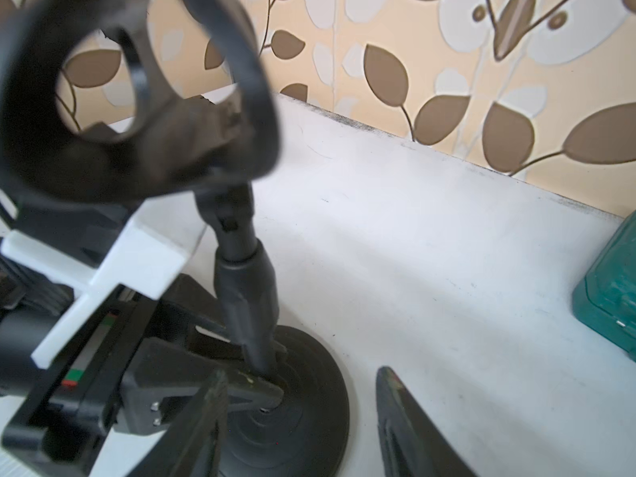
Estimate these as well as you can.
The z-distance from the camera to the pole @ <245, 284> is 10.5 cm.
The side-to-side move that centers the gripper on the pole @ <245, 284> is 2.1 cm left.
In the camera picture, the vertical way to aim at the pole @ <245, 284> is up.
